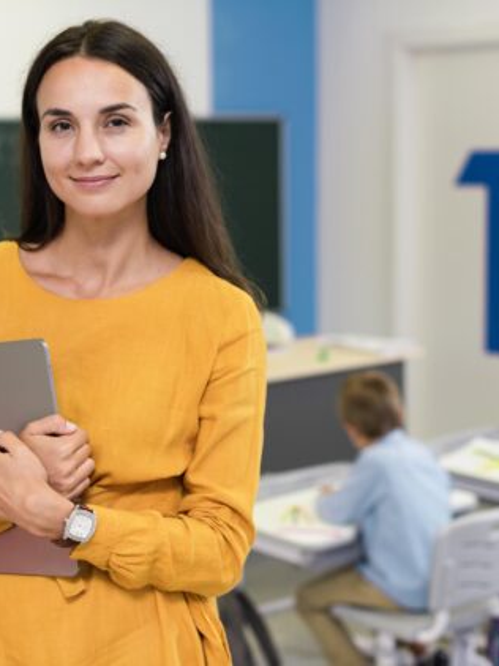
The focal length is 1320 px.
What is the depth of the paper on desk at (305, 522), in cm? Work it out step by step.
Endpoints: (255, 530), (356, 530)
Physical size ≈ 26.9 cm
Size in pixels = 356 − 255 = 101 px
Distance = focal length × physical size ÷ size in pixels = 1320 × 26.9 ÷ 101 = 351.6 cm
